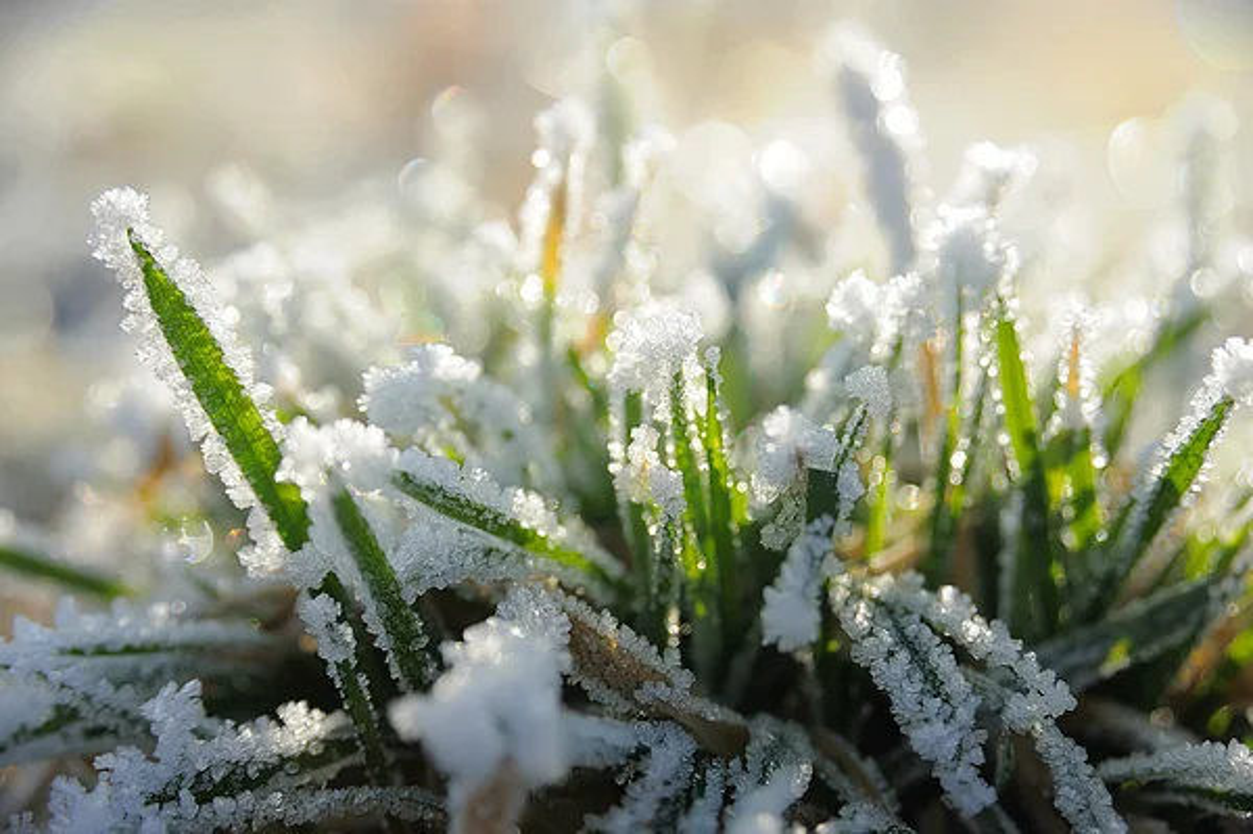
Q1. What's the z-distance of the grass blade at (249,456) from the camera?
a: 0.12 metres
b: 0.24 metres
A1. a

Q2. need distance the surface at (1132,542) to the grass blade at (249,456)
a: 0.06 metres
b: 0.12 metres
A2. a

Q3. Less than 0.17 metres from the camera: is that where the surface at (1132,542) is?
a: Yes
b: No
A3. a

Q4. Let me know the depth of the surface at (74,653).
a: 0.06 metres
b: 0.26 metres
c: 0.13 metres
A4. c

